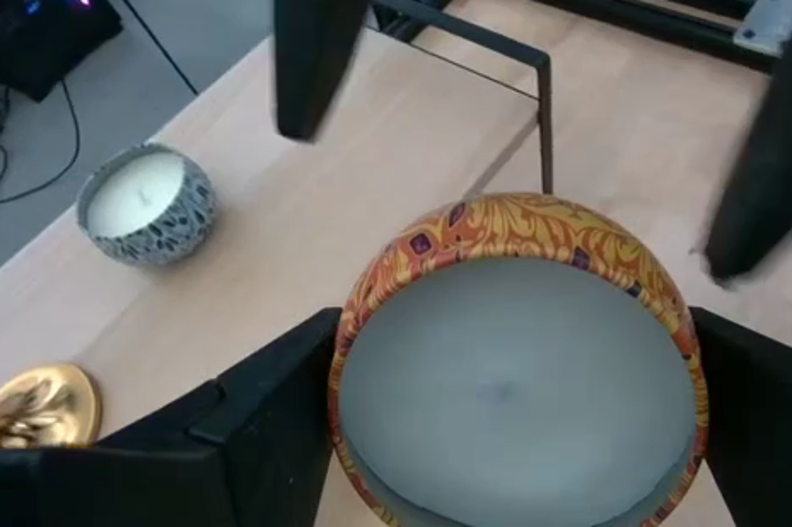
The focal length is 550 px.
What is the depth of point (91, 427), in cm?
24.4
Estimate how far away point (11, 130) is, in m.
1.951
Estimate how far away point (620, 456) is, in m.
0.089
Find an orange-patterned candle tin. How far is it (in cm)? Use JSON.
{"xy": [519, 364], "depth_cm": 8.8}
